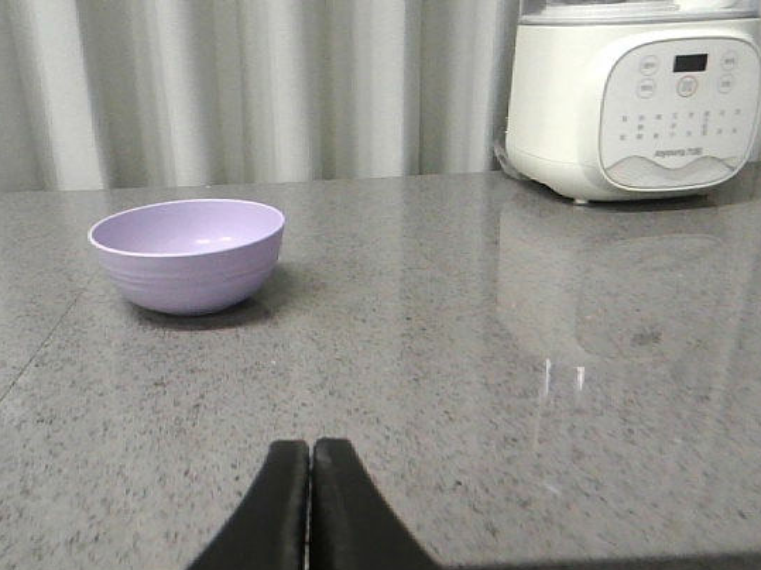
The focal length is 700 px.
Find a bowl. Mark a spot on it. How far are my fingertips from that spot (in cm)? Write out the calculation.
Where the fingertips would meet: at (313, 490), depth ≈ 12.0 cm
Bowl: at (187, 257), depth ≈ 42.2 cm
Ahead = object depth − fingertip depth = 42.2 − 12.0 = 30.2 cm
Right of the fingertips ≈ -7.6 cm
Down from the fingertips ≈ -6.5 cm
Total distance = √(ahead² + right² + down²) = √(30.2² + (-7.6)² + (-6.5)²) = 31.8 cm
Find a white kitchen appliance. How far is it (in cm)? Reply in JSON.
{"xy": [634, 105], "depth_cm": 61.6}
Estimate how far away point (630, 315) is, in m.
0.454
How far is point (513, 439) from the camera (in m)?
0.332
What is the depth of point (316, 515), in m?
0.096
